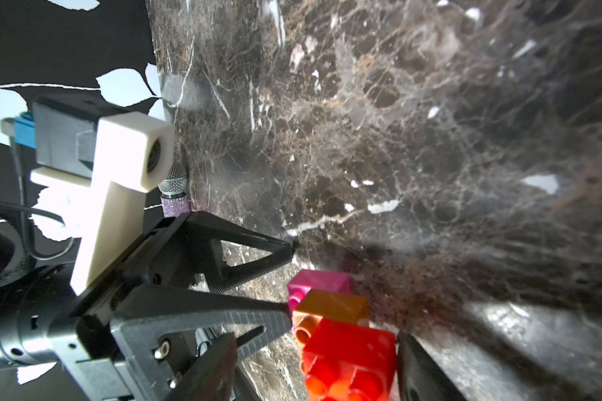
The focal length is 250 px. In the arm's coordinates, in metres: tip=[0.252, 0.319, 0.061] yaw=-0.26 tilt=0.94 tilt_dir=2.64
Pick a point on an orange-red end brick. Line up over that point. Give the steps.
Orange-red end brick: pixel (349, 358)
Going straight down, the gripper lands at: (321, 337)
Gap right in the image ~ 0.014 m
Gap up in the image ~ 0.002 m
Image right, in the arm's axes = (cos(yaw), sin(yaw)) = (cos(-0.26), sin(-0.26)) = (0.966, -0.257)
Image up, in the arm's axes = (-sin(yaw), cos(yaw)) = (0.257, 0.966)
Move = gap right * image right + gap up * image up = 0.014 * (0.966, -0.257) + 0.002 * (0.257, 0.966) = (0.014, -0.002) m
Goal = tip + move = (0.252, 0.319) + (0.014, -0.002) = (0.266, 0.317) m
Length of the move = sqrt(0.014**2 + (-0.002)**2) = 0.014 m
Lined up to begin with (within 0.02 m)? 0.014 < 0.02, so yes
